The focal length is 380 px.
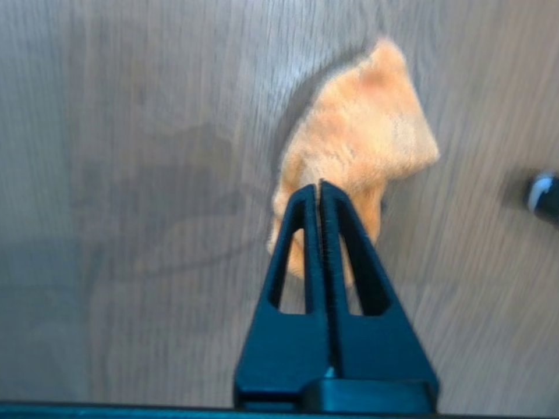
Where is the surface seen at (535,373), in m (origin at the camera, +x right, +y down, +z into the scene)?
(0.291, 0.187, 0.416)

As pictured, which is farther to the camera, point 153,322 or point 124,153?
point 153,322

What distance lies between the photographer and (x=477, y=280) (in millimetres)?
355

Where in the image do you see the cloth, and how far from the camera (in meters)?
[361,134], 0.245 meters

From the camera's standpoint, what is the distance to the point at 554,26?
0.289 metres

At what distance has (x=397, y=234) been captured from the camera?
1.047 ft

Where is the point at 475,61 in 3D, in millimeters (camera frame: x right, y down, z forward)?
(151, -114, 284)

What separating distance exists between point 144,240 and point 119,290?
0.045 m

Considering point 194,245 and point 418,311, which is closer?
point 194,245

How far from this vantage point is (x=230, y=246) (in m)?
0.290

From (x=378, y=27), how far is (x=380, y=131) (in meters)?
0.075

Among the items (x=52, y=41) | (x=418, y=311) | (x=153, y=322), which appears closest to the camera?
(x=52, y=41)

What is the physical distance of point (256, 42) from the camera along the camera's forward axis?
0.812ft

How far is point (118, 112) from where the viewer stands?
24.6 cm

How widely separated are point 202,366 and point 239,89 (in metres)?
0.229

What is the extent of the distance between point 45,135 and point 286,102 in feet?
0.524

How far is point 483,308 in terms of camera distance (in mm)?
369

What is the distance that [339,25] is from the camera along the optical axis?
25.4 centimetres
